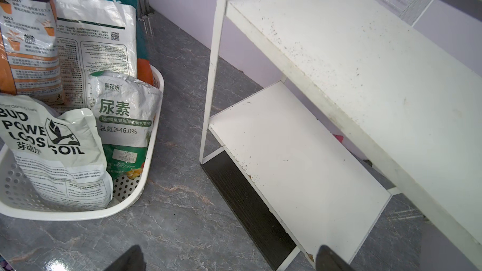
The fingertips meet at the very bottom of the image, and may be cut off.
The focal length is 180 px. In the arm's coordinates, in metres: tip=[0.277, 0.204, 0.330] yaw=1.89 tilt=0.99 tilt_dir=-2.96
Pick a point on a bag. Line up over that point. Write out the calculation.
Bag: pixel (25, 67)
Where the gripper would land: (197, 261)
Gap right in the image ≈ -0.274 m
Gap up in the image ≈ 0.221 m
Image right, in the arm's axes = (cos(yaw), sin(yaw)) = (cos(1.89), sin(1.89)) = (-0.314, 0.949)
Image up, in the arm's axes = (-sin(yaw), cos(yaw)) = (-0.949, -0.314)
Move = gap right · image right + gap up · image up = -0.274 · (-0.314, 0.949) + 0.221 · (-0.949, -0.314) = (-0.124, -0.329) m
Target = tip + move = (0.277, 0.204) + (-0.124, -0.329) = (0.153, -0.125) m
Length of the move = √((-0.124)² + (-0.329)²) = 0.352 m
Lined up already (within 0.02 m)? 0.352 ≥ 0.02, so no
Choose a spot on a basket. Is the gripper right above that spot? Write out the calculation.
Basket: pixel (20, 204)
Where the gripper would land: (197, 261)
Gap right in the image ≈ -0.300 m
Gap up in the image ≈ 0.073 m
Image right, in the arm's axes = (cos(yaw), sin(yaw)) = (cos(1.89), sin(1.89)) = (-0.314, 0.949)
Image up, in the arm's axes = (-sin(yaw), cos(yaw)) = (-0.949, -0.314)
Move = gap right · image right + gap up · image up = -0.300 · (-0.314, 0.949) + 0.073 · (-0.949, -0.314) = (0.025, -0.308) m
Target = tip + move = (0.277, 0.204) + (0.025, -0.308) = (0.302, -0.104) m
Length of the move = √(0.025² + (-0.308)²) = 0.309 m
Lined up (within 0.02 m)? 0.309 ≥ 0.02, so no
